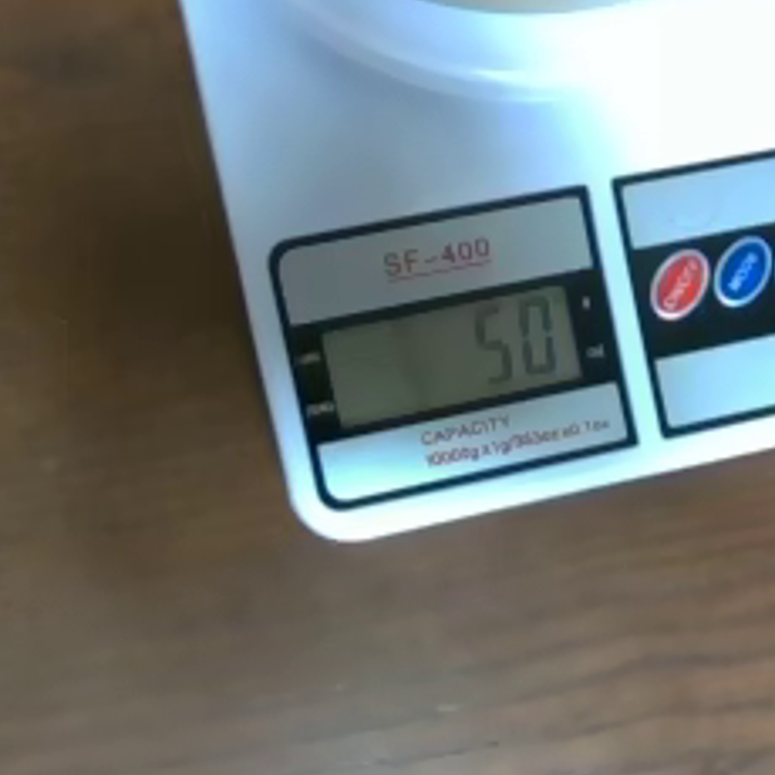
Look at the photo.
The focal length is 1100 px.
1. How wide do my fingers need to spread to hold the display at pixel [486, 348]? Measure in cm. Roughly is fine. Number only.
2
